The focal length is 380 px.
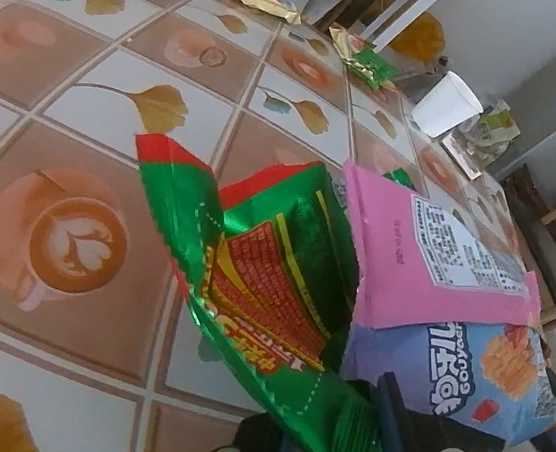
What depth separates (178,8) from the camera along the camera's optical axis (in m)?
0.304

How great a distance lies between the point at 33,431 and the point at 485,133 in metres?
2.023

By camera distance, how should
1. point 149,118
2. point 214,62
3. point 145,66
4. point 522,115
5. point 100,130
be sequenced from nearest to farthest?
point 100,130, point 149,118, point 145,66, point 214,62, point 522,115

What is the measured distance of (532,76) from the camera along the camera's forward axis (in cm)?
176.9

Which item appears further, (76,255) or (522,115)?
(522,115)

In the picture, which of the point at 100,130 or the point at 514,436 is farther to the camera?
the point at 100,130

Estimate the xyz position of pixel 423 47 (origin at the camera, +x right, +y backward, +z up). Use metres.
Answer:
(0.640, -1.574, 0.880)

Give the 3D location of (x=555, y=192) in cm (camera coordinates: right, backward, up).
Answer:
(142.9, -161.1, 24.5)

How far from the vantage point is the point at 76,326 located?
115mm

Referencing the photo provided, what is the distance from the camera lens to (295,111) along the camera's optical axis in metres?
0.299

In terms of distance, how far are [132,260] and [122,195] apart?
33mm

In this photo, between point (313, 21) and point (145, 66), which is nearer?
point (145, 66)

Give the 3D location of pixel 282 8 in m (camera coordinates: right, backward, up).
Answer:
(-0.005, -0.414, 0.270)

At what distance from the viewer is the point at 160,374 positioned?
4.79 inches

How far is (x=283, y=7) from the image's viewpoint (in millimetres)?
414

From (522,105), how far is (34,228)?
2.261 meters

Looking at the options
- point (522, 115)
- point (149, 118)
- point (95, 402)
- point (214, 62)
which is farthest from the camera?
point (522, 115)

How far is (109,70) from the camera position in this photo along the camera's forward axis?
203 mm

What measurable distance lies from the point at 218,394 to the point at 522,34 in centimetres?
237.4

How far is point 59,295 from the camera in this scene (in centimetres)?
11.7

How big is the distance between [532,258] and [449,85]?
26.75 inches

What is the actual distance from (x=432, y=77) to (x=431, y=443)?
162.7 centimetres

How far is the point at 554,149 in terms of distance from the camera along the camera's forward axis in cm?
147.9
